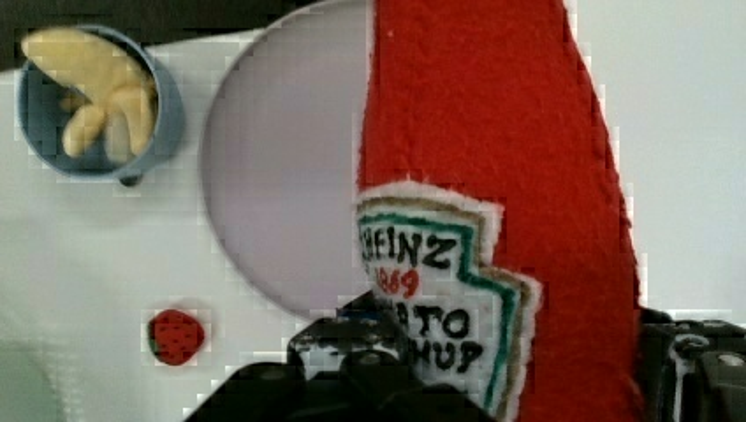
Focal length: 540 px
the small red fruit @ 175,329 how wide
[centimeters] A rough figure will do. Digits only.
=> 4
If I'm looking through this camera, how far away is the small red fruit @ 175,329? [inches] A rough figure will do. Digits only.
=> 17
